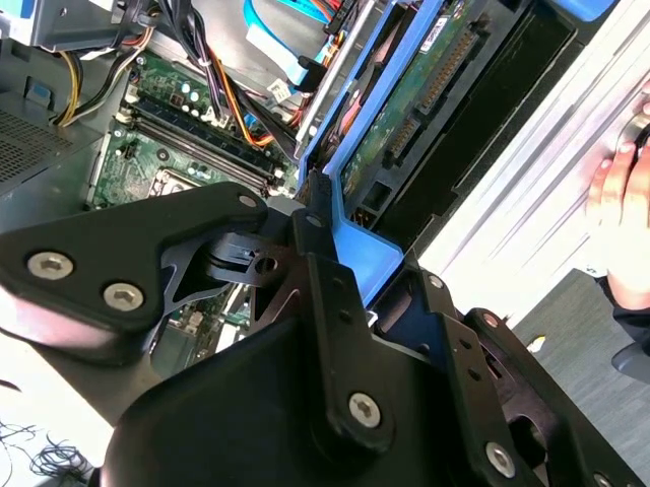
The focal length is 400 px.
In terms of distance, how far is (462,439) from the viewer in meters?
0.069

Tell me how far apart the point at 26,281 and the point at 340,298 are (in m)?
0.056

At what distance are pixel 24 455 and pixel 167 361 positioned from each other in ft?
6.570

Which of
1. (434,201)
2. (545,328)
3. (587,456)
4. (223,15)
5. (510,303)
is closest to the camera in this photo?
(587,456)

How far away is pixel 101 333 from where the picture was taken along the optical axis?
0.061 m

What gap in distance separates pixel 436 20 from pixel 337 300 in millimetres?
100

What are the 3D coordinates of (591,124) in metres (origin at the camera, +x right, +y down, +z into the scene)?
(0.264, -0.115, 0.392)

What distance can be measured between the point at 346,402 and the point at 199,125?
35.0 centimetres

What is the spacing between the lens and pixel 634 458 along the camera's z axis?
204.5 centimetres

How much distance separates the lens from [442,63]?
0.121m

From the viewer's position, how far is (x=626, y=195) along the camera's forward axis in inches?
14.84

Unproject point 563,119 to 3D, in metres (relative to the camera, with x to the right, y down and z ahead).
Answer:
(0.234, -0.120, 0.390)

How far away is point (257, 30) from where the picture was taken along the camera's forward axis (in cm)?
18.1

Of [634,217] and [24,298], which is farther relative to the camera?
[634,217]

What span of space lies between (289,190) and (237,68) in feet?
0.398

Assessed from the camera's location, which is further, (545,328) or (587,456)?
(545,328)

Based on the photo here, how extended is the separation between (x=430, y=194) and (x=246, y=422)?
0.324 ft

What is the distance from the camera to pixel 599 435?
9.0cm

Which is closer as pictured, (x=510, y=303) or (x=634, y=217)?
(x=634, y=217)

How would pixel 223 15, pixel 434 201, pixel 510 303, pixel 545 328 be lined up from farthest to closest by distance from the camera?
pixel 545 328, pixel 510 303, pixel 223 15, pixel 434 201

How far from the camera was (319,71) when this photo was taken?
18.2 cm

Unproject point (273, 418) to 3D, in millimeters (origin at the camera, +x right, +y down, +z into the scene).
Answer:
(-8, 28, 63)

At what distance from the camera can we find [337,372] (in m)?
0.068
